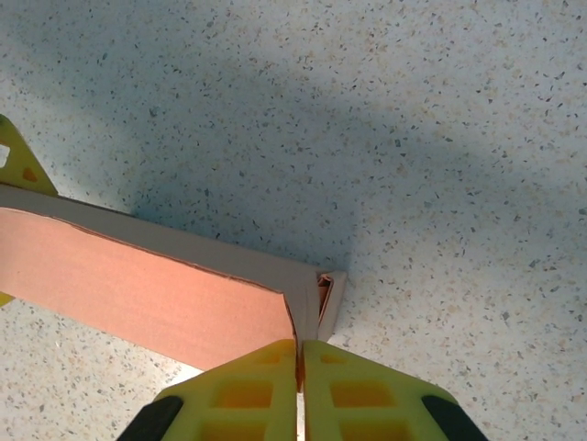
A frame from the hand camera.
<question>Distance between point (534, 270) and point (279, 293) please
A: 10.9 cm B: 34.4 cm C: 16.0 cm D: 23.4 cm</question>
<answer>C</answer>
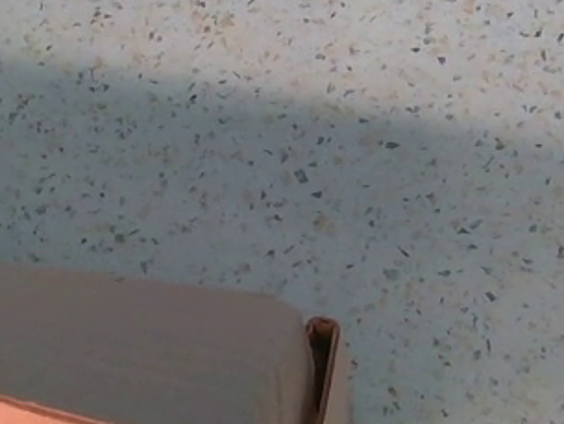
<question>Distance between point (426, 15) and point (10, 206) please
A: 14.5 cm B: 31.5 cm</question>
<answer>A</answer>
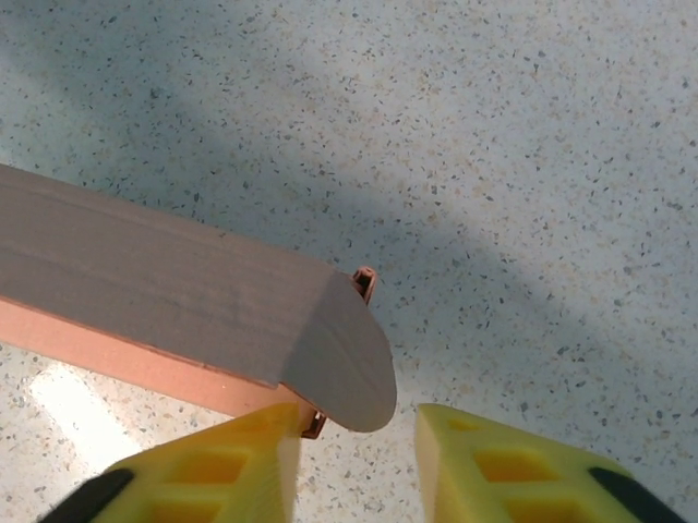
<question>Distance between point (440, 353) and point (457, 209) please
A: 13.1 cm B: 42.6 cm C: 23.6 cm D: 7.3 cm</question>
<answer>D</answer>
